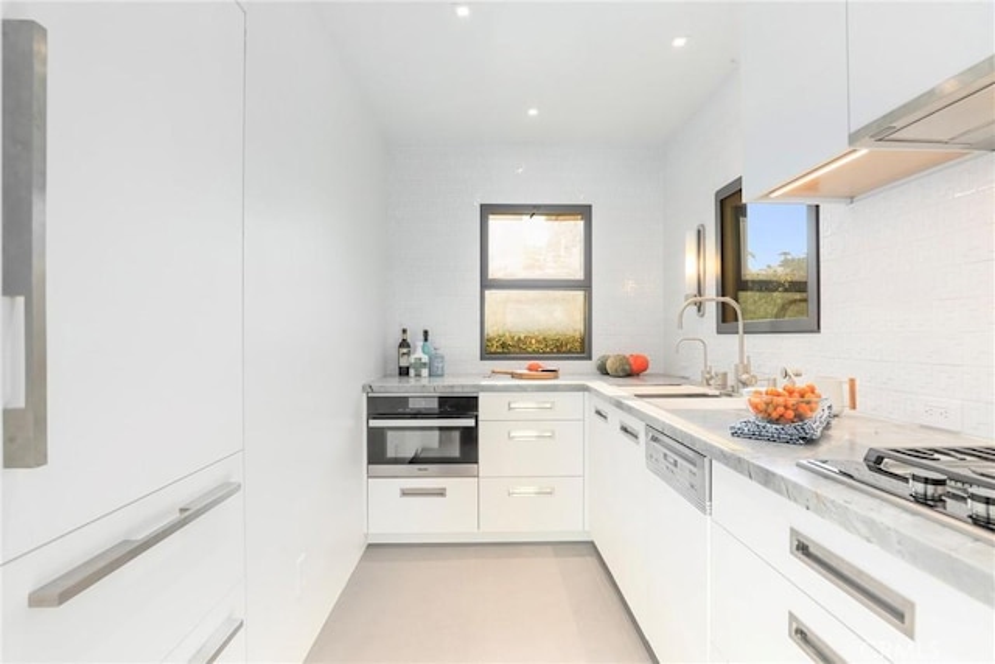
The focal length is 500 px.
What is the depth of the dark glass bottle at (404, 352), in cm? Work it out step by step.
Edge pixels: (404, 327), (404, 377)
True span ≈ 34.3 cm
Span in pixels = 377 − 327 = 50 px
Depth = focal length × true span / span in pixels = 500 × 34.3 / 50 = 343.0 cm
